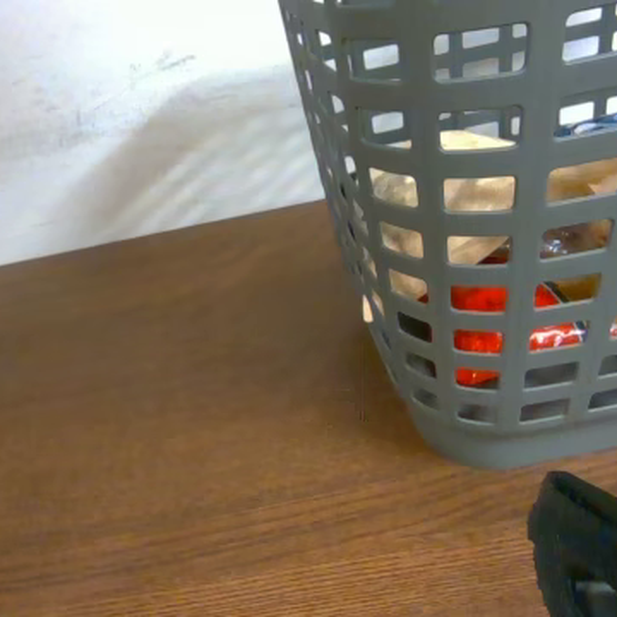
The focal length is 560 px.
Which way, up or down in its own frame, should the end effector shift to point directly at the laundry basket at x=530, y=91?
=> up
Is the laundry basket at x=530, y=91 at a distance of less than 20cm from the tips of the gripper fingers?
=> yes
